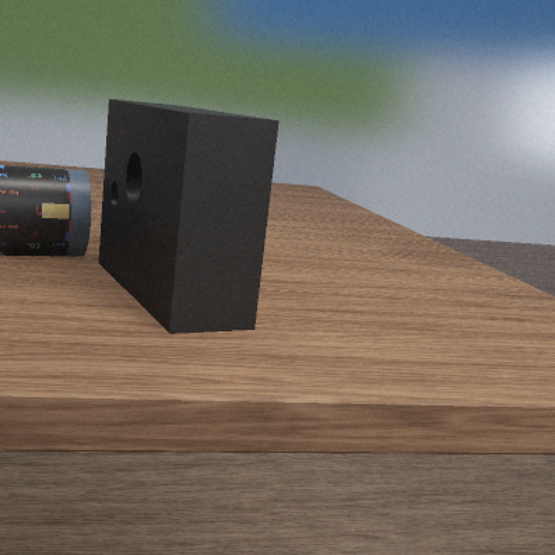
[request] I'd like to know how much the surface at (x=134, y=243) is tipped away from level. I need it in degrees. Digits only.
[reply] 90
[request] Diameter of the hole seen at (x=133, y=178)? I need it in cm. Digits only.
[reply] 3.5
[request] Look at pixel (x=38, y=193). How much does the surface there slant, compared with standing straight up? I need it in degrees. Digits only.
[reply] 34
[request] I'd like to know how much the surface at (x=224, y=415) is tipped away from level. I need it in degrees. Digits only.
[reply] 90
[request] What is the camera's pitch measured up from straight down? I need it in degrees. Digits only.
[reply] 76
